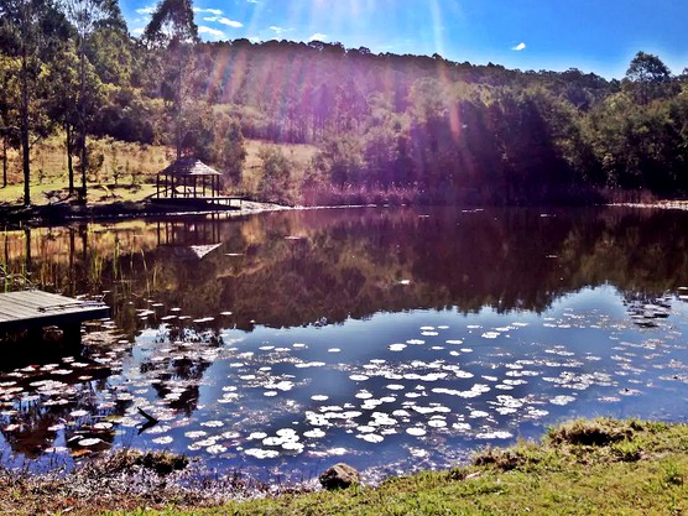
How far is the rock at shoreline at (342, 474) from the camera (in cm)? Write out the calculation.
Opposite edges: (320, 484), (358, 471)
Actual span ≈ 35.3 cm
Span in the image = √((358 - 320)² + (484 - 471)²) = 40 px
Focal length ≈ 650 px
Depth = focal length · actual span / span in the image = 650 · 35.3 / 40 = 573.6 cm
